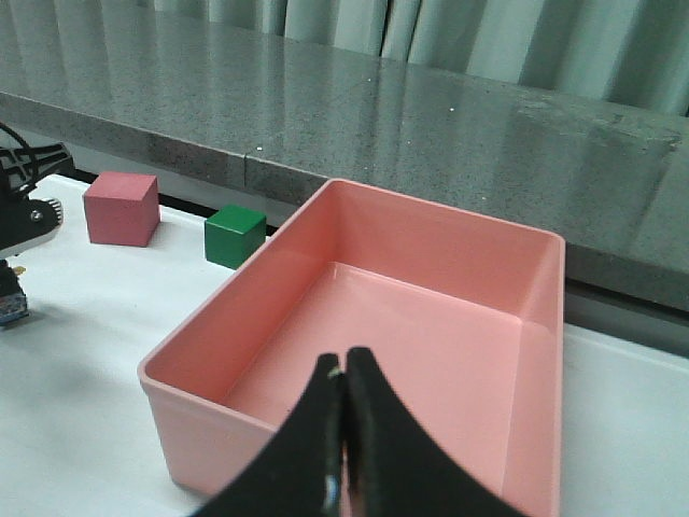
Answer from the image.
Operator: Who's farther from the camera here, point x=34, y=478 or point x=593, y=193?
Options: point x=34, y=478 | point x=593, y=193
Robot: point x=593, y=193
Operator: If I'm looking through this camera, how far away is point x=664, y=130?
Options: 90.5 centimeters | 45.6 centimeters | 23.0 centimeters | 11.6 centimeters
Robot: 90.5 centimeters
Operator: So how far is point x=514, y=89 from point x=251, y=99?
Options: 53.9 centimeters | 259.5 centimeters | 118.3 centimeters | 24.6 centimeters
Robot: 53.9 centimeters
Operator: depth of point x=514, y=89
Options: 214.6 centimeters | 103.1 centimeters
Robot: 103.1 centimeters
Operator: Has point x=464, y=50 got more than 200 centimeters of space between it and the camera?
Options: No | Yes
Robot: No
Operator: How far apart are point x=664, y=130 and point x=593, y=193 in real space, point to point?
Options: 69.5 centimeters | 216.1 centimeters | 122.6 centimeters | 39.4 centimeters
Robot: 39.4 centimeters
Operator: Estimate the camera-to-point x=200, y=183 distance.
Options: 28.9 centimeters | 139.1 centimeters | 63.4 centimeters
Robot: 63.4 centimeters
